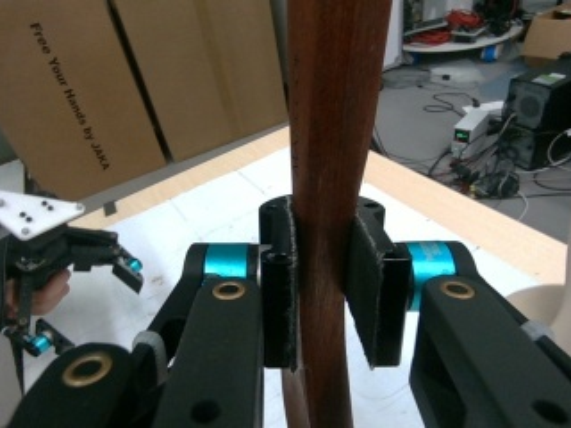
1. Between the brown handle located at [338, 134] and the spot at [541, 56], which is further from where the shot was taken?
The spot at [541, 56]
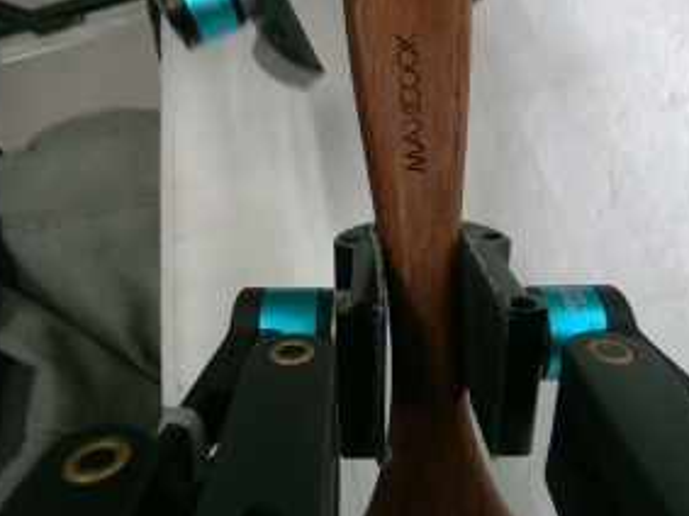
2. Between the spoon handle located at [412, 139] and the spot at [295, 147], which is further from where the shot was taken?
The spot at [295, 147]
